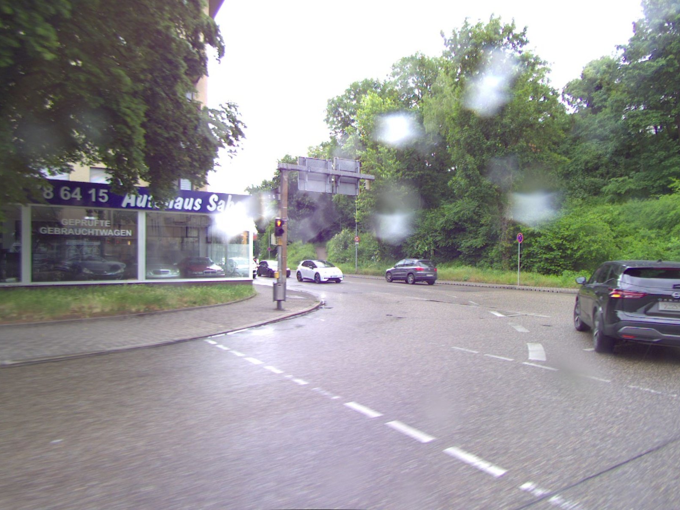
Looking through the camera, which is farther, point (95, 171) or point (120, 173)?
point (95, 171)

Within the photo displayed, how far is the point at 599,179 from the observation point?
37544mm

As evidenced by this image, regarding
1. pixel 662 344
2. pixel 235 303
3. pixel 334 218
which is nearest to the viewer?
pixel 662 344

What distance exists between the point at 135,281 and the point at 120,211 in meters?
5.36

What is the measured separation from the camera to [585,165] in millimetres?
40295

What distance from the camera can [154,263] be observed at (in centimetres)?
1762

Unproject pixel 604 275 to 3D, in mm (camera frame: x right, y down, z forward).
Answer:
(4181, 318, 6838)

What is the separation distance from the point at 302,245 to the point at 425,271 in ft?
117

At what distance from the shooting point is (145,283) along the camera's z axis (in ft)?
47.7

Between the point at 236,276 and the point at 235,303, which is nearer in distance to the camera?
the point at 235,303

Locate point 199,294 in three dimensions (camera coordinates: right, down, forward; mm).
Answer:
(-4507, 1223, 13245)

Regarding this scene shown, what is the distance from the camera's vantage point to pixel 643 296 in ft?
21.5

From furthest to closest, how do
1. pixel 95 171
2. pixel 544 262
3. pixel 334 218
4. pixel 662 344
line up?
pixel 334 218 > pixel 544 262 > pixel 95 171 > pixel 662 344

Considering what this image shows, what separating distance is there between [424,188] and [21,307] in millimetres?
38542

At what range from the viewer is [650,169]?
106ft

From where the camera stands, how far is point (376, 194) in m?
40.1

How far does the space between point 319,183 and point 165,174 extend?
41.9ft

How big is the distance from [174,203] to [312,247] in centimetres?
4367

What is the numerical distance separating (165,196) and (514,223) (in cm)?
2766

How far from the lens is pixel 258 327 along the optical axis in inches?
384

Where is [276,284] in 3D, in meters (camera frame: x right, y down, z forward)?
(-1.98, 0.89, 12.94)

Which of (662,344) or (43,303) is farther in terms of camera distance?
(43,303)

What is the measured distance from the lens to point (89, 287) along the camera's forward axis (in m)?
13.2
